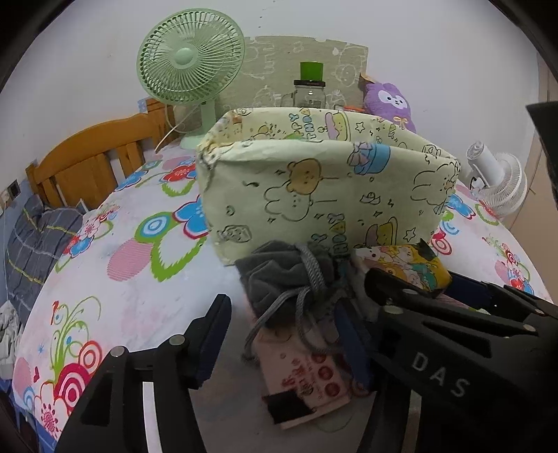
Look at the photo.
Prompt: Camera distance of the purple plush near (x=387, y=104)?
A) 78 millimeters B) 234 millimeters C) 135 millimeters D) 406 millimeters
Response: D)

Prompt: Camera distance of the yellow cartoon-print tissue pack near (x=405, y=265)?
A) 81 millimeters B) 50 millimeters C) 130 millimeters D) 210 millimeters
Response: C)

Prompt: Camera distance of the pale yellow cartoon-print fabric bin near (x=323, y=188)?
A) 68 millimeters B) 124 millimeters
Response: B)

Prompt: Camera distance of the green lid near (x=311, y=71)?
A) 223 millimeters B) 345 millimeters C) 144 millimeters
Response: B)

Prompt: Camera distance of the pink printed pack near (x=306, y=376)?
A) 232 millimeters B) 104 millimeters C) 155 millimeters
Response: B)

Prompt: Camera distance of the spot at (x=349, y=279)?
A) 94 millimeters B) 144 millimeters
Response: B)

